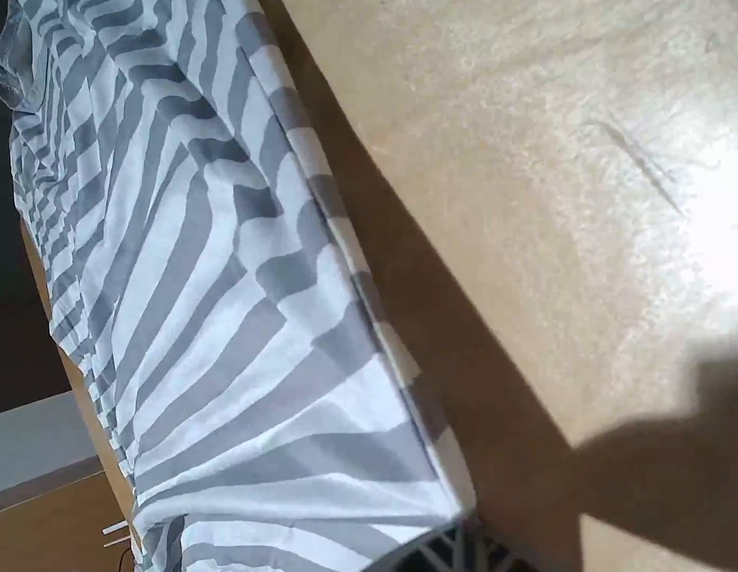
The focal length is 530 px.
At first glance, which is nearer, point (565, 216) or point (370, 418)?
point (565, 216)

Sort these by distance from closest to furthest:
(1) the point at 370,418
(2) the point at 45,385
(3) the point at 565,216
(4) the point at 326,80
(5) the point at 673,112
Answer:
(5) the point at 673,112 → (3) the point at 565,216 → (1) the point at 370,418 → (4) the point at 326,80 → (2) the point at 45,385

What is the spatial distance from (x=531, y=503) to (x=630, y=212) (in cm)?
8.0

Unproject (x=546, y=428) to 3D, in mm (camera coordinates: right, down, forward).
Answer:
(42, 33, 120)

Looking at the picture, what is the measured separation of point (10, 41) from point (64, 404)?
1.276m

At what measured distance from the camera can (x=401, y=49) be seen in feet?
0.439

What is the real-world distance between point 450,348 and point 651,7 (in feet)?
0.294

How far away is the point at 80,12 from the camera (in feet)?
0.958

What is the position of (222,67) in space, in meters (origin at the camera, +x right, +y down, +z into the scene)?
(-0.047, -0.070, 0.179)

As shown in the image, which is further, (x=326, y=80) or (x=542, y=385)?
(x=326, y=80)

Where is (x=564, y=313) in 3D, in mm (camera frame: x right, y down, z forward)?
(42, 5, 110)

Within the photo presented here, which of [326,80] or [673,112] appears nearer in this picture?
[673,112]

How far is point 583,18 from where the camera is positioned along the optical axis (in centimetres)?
9.5

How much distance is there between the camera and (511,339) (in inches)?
4.86

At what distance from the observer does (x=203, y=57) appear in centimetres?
19.0

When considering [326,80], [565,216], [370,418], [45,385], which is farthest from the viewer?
[45,385]

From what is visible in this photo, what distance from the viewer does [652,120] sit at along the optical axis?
0.088 m

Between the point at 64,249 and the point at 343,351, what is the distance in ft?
1.515

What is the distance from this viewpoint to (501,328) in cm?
12.5

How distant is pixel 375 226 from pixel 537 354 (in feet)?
0.203

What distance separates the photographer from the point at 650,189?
91 millimetres

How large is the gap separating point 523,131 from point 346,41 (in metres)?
0.063

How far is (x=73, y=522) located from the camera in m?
1.830
